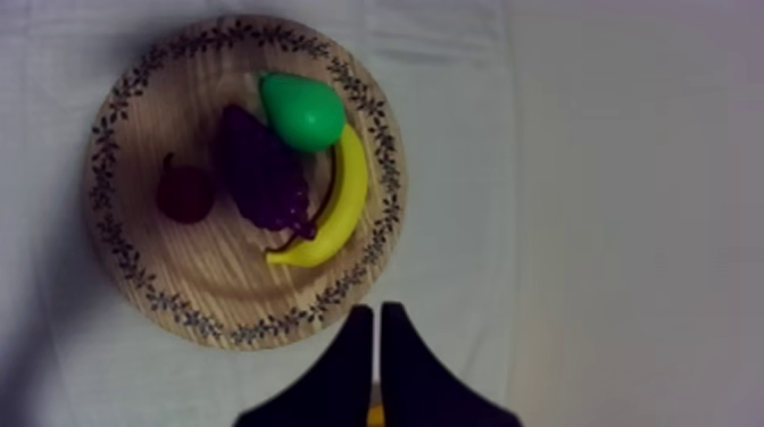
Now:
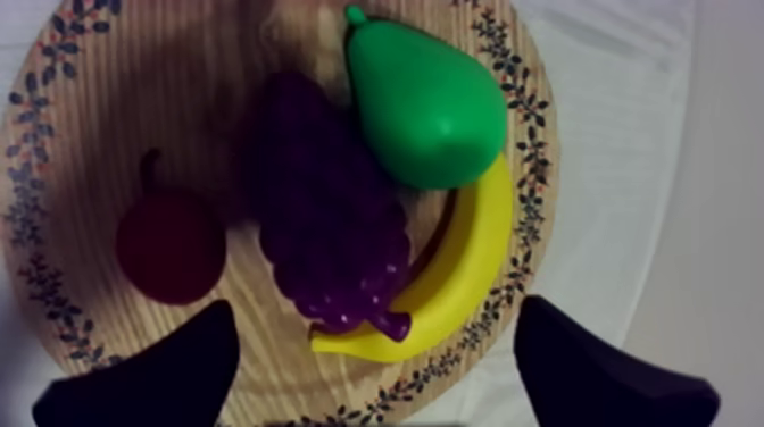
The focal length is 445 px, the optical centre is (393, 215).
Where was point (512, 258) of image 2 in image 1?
[383, 199]
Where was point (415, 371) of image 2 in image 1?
[337, 281]
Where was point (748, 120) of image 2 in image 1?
[557, 84]
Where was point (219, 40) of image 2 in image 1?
[199, 95]
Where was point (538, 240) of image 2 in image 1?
[399, 186]
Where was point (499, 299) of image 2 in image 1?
[382, 227]
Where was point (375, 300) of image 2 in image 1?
[292, 211]
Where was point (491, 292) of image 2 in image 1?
[375, 222]
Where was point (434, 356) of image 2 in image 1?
[347, 269]
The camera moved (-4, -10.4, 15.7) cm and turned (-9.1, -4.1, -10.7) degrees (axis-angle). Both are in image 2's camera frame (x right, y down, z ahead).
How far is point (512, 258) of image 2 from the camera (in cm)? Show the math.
Match in image 1: (383, 199)
Lens distortion: small
Without the rotation = (383, 199) rotated by (9.1, 4.1, 10.7) degrees = (425, 129)
Disparity in y = 129 - 258 = -129 px
Pixels from centre = 129 - 215 = -86 px
Depth = (focal length · move down - pixels from centre · move ahead) / disparity = (445 · (-10.4) - (-86) · 15.7) / (-129) = (-4628 - (-1350.2)) / (-129) = -3277.8 / (-129) = 25.4 cm
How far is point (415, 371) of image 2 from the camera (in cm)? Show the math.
Match in image 1: (337, 281)
Lens distortion: too large to triangulate
Depth ≈ 24.9 cm
